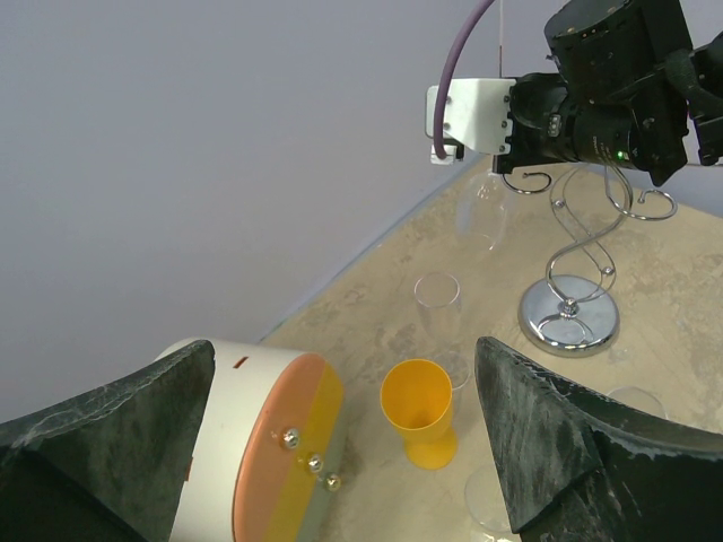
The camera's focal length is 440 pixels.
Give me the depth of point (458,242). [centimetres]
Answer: 85.0 cm.
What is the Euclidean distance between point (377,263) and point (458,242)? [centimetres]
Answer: 16.0 cm.
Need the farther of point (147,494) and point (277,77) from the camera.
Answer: Point (277,77).
